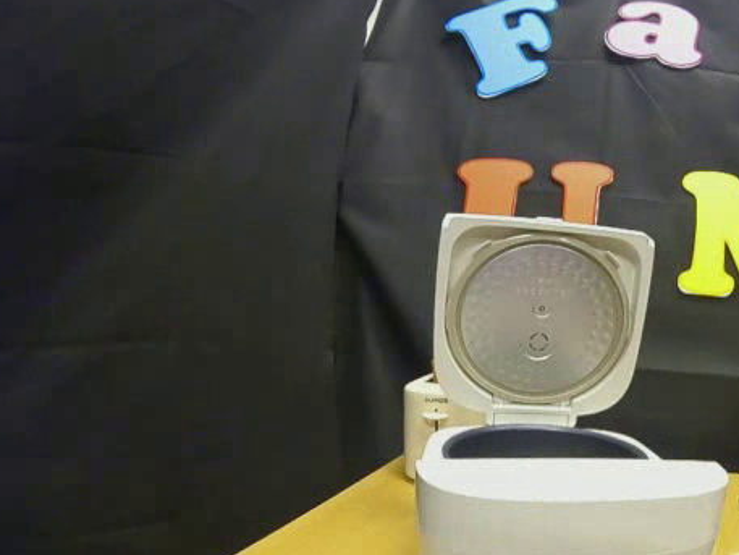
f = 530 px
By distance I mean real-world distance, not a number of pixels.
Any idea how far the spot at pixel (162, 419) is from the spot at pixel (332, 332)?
40.8 centimetres.
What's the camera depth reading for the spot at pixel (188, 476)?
82.1 centimetres.
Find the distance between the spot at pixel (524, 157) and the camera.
100.0 centimetres.
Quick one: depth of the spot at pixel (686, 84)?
88.0 centimetres.
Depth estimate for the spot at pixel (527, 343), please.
50.8 centimetres.
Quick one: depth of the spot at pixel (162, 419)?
80.9 centimetres.
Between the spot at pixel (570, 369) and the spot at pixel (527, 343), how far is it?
5.7 centimetres.
